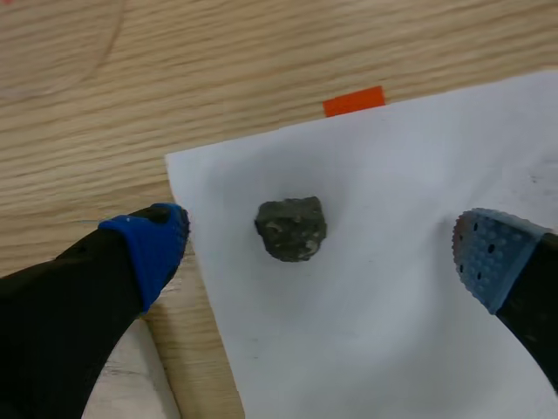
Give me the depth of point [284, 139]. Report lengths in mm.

around 120 mm

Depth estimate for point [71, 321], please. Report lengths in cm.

around 7 cm

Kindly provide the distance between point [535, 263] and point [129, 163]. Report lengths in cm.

around 13 cm

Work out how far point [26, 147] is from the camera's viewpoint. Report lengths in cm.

around 13 cm

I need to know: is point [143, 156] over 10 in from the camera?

no

